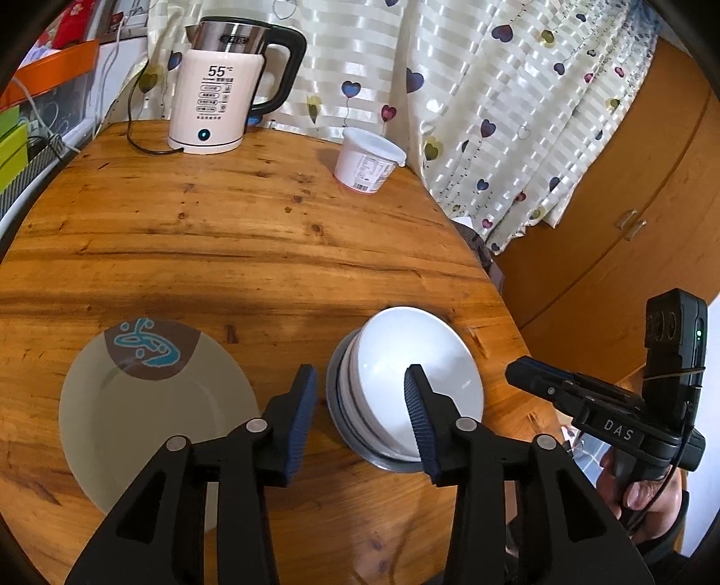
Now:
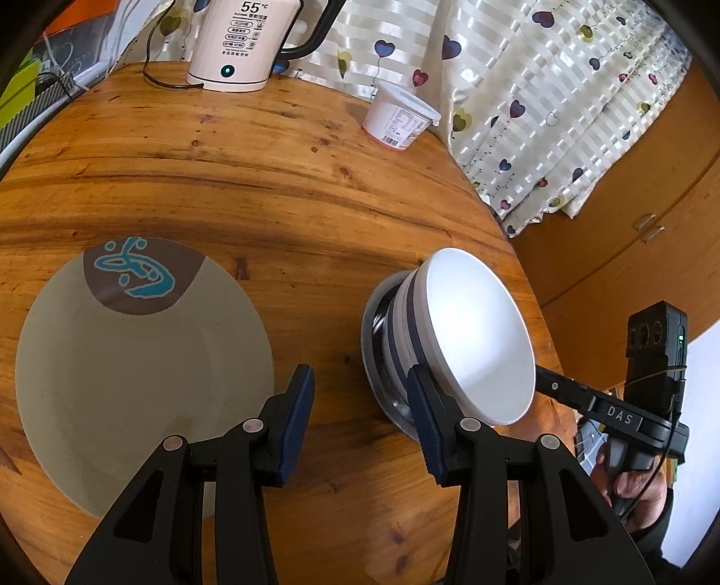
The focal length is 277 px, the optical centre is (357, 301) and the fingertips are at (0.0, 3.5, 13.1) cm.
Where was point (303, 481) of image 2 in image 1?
[291, 500]
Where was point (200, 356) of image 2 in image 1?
[205, 409]
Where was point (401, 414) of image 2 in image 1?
[365, 447]
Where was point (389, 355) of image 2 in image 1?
[349, 398]
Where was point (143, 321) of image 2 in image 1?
[158, 385]
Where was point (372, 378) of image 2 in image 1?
[337, 419]
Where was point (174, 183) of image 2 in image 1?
[166, 259]
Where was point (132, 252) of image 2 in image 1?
[143, 331]
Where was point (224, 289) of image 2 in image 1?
[217, 358]
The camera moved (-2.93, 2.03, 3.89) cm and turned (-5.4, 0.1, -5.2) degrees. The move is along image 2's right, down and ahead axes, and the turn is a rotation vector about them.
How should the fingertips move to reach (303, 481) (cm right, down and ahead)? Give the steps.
In image 1: (291, 500)
Lens distortion: too large to triangulate
Depth ≈ 13.2 cm
Right of the camera ≈ -3.1 cm
Down from the camera ≈ 10.3 cm
From the fingertips = (right, down, depth) - fingertips = (-3.1, 10.3, 13.2) - (0.0, 3.5, 13.1) = (-3.1, 6.8, 0.1) cm
Between the fingers? no
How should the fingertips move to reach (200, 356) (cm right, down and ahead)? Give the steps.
In image 1: (205, 409)
Lens distortion: too large to triangulate
Depth ≈ 11.8 cm
Right of the camera ≈ -7.7 cm
Down from the camera ≈ 2.7 cm
From the fingertips = (right, down, depth) - fingertips = (-7.7, 2.7, 11.8) - (0.0, 3.5, 13.1) = (-7.7, -0.8, -1.3) cm
Between the fingers? no
